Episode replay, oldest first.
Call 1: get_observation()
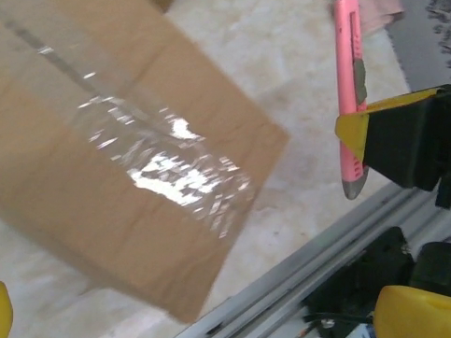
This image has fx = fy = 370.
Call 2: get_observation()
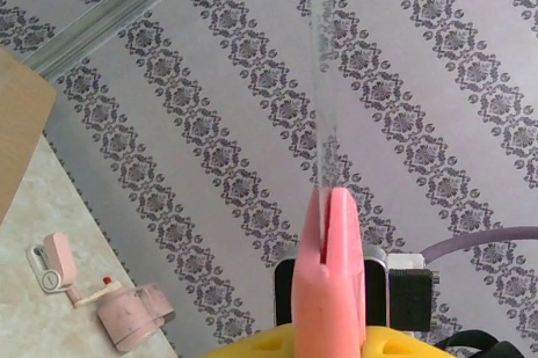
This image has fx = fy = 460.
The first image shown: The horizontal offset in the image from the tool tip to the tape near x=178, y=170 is 0.3 in to the left.
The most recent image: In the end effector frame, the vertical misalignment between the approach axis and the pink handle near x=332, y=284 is 1.2 in up.
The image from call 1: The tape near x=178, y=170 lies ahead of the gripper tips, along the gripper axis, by 4.3 in.
